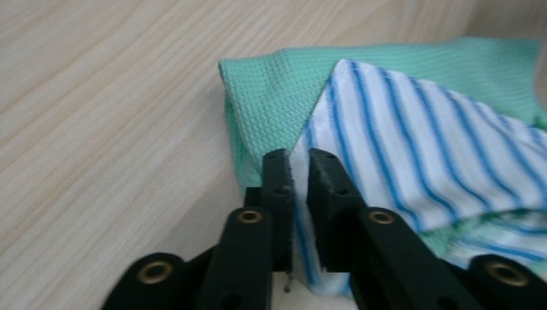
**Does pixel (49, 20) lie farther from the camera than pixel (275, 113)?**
Yes

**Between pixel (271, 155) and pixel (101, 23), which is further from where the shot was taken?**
Pixel (101, 23)

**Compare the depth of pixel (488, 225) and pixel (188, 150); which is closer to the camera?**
Pixel (488, 225)

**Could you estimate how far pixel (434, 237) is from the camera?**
10.0 centimetres

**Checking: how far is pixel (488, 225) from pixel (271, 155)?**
8.6 centimetres

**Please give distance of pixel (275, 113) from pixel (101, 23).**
12.6 centimetres

